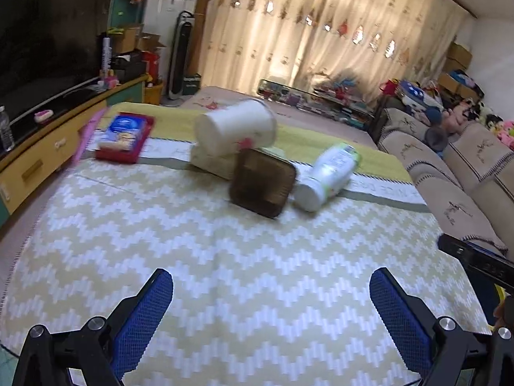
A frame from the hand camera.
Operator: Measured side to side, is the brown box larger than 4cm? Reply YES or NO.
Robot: YES
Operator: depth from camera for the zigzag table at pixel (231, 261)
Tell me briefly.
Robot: About 23.2cm from the camera.
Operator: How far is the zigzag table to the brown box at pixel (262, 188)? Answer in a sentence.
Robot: That's roughly 9.3cm.
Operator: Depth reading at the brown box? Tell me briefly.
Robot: Somewhere near 27.9cm.
